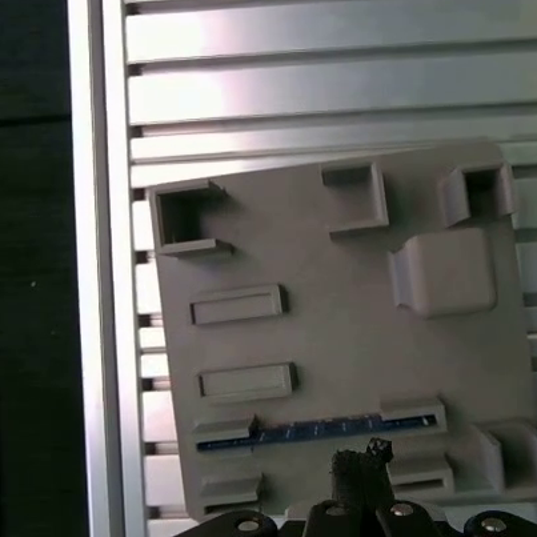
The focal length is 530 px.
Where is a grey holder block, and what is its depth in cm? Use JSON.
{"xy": [441, 272], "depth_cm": 18.0}
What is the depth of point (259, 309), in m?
0.31
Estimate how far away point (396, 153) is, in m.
0.32
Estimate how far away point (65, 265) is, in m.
1.17
